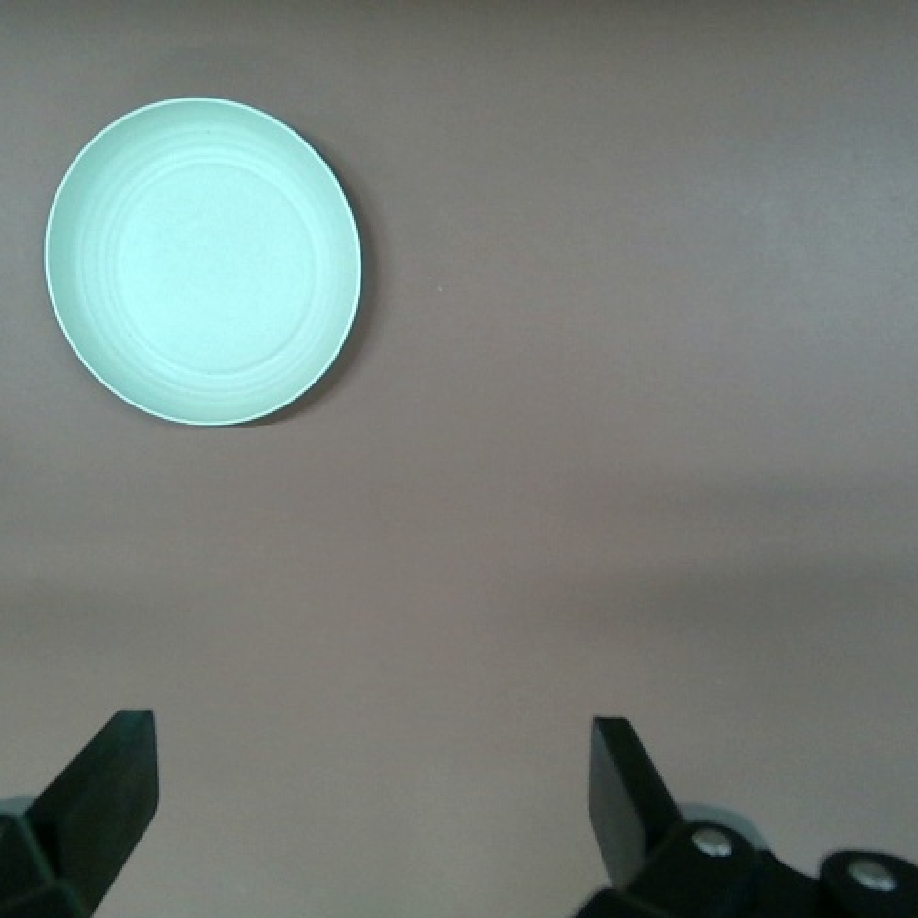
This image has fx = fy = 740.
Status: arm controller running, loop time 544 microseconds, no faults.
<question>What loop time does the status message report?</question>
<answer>The reported loop time is 544 microseconds.</answer>
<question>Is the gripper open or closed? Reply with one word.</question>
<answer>Open</answer>
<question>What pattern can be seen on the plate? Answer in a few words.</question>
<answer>Faint concentric rings</answer>
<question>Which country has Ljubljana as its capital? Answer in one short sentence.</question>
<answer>Ljubljana is the capital of Slovenia.</answer>
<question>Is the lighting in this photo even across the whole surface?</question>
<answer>No, there are soft shadows and a paler, shinier patch towards the right.</answer>
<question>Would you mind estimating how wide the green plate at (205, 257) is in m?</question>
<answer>0.231</answer>
